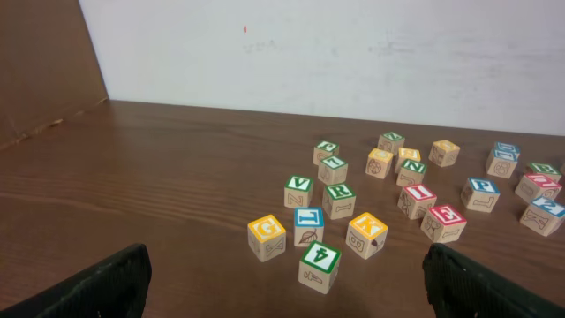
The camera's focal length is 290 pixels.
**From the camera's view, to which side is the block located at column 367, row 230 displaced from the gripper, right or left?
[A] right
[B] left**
[A]

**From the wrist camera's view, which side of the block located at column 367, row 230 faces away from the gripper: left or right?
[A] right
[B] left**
[A]

